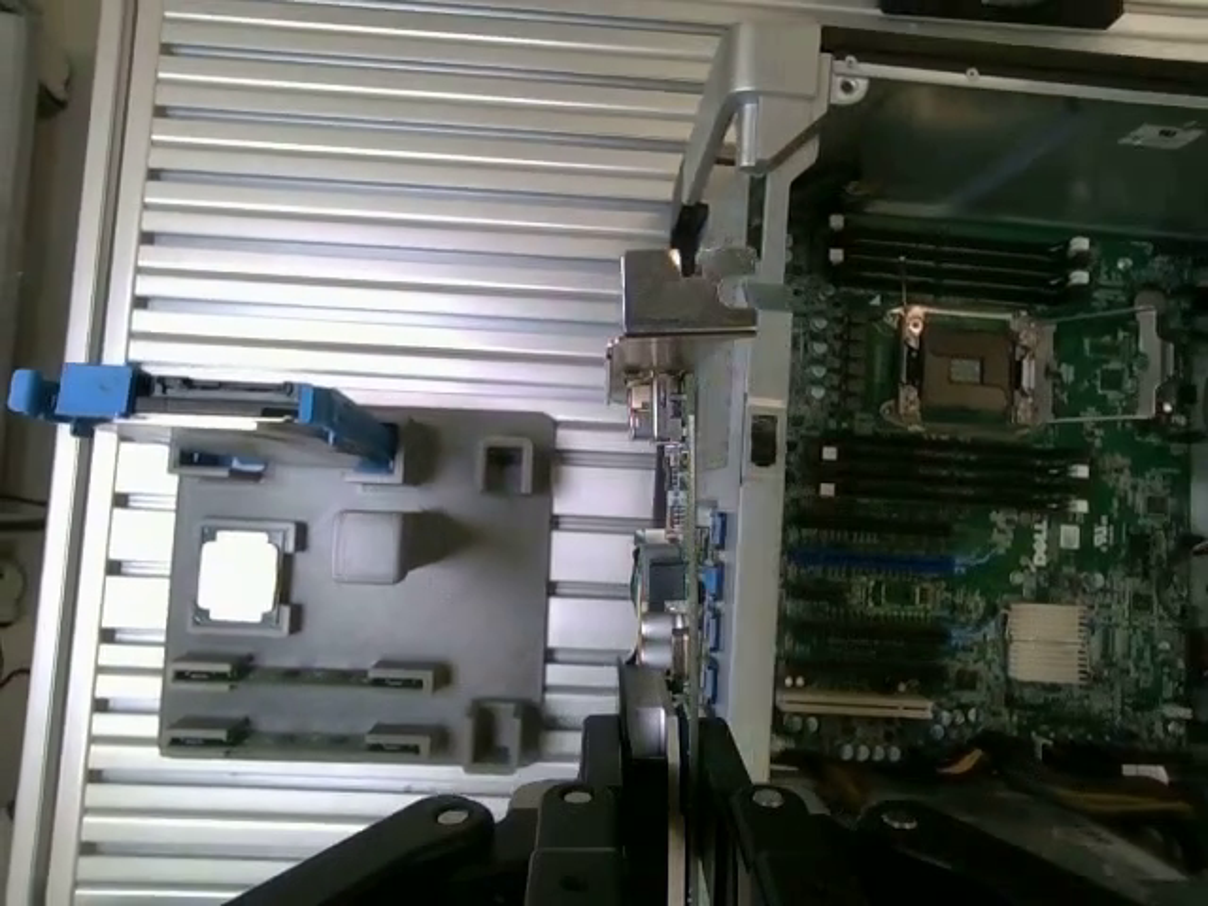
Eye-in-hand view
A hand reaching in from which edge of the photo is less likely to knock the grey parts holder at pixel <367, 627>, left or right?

right

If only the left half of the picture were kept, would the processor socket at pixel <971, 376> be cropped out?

yes

